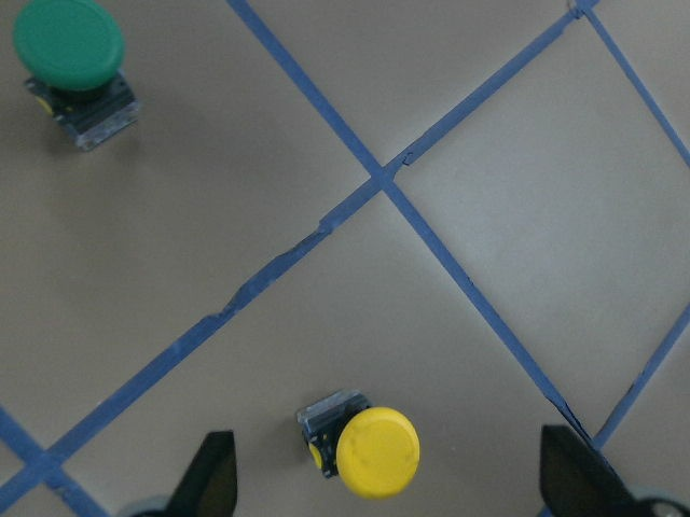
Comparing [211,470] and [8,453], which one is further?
[8,453]

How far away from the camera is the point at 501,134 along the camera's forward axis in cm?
35.6

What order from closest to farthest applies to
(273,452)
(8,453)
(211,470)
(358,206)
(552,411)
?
(211,470) → (8,453) → (273,452) → (358,206) → (552,411)

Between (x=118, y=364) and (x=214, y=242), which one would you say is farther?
(x=214, y=242)

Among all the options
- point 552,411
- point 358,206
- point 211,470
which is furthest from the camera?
point 552,411

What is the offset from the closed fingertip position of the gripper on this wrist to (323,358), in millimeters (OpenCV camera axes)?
(-25, 0, 134)

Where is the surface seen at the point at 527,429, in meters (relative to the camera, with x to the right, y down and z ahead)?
(0.124, 0.115, 0.342)

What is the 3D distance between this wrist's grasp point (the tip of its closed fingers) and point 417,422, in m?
0.162

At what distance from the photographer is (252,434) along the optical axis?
10.86 inches

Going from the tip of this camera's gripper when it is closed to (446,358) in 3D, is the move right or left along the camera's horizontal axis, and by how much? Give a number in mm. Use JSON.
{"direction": "right", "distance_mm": 53}

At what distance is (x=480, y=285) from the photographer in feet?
1.109

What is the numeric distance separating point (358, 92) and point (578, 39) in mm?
201

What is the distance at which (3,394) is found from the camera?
0.236 metres

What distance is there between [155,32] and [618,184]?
347 mm

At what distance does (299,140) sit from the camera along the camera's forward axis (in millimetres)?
300

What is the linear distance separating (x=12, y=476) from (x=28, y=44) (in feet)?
0.634

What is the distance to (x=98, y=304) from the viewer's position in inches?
10.00

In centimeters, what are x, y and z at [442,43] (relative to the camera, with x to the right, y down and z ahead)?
(6.6, -14.9, 34.5)

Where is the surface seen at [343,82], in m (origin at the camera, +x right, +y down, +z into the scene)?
(-0.002, -0.112, 0.314)

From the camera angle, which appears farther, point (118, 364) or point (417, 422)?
point (417, 422)

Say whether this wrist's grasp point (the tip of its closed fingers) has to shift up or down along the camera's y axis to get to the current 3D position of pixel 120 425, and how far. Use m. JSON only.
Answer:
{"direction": "down", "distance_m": 0.026}

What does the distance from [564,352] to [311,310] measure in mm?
192

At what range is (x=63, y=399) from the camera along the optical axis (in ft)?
0.804

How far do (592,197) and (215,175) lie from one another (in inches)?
11.05

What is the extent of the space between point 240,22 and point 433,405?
0.261 metres

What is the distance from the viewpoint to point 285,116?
29.8cm

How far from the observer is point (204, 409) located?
268 mm
